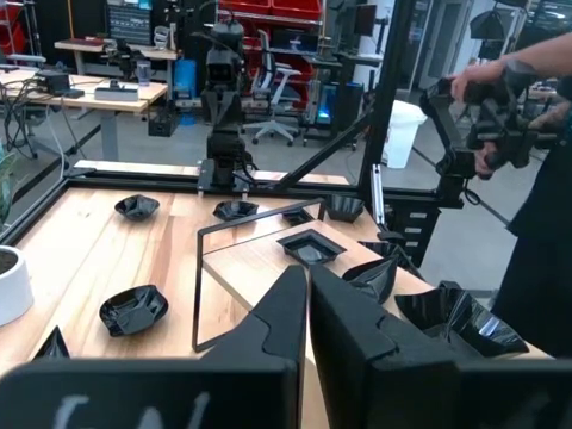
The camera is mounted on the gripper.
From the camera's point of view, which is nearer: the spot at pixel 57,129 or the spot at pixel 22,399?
The spot at pixel 22,399.
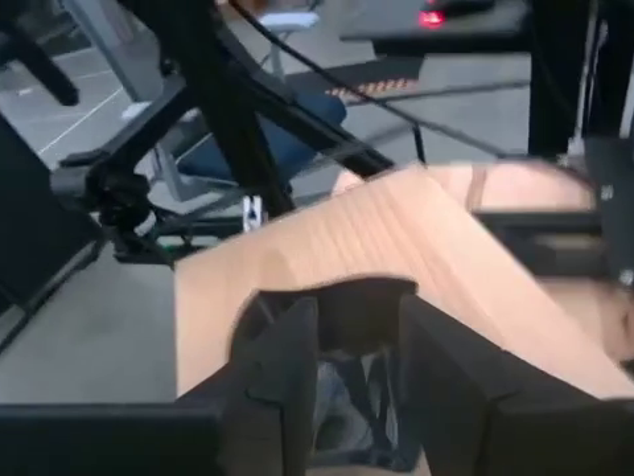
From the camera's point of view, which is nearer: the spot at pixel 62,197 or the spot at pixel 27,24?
The spot at pixel 27,24.
